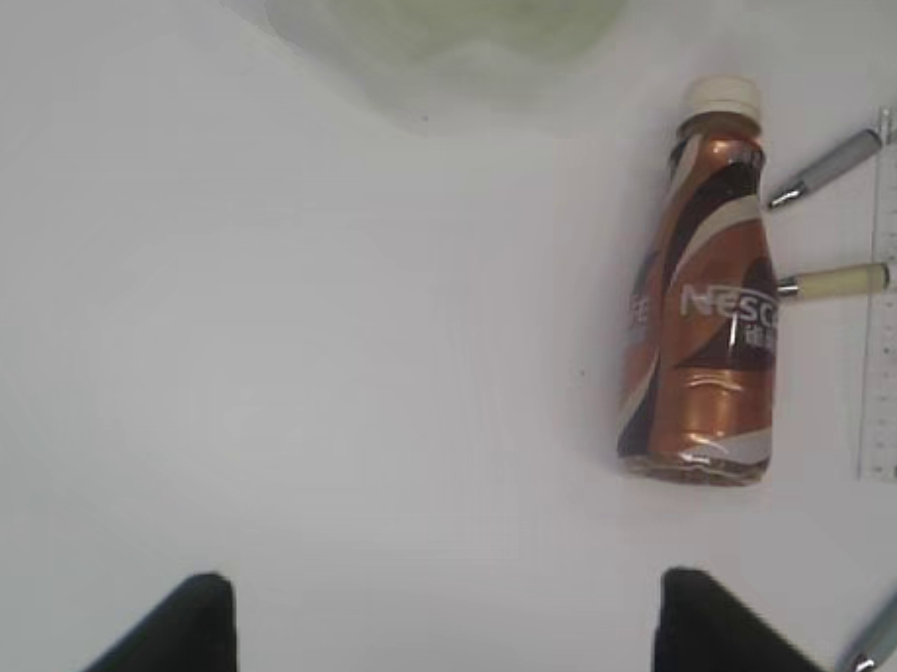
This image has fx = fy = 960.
If only the right half of the picture were kept, would the brown Nescafe coffee bottle seen at (698, 376) be cropped out?
Answer:
No.
Of the two upright gridlines in a rule-of-thirds overlay, which one, left or right, is more distant from the brown Nescafe coffee bottle seen at (698, 376)?
Answer:
Left.
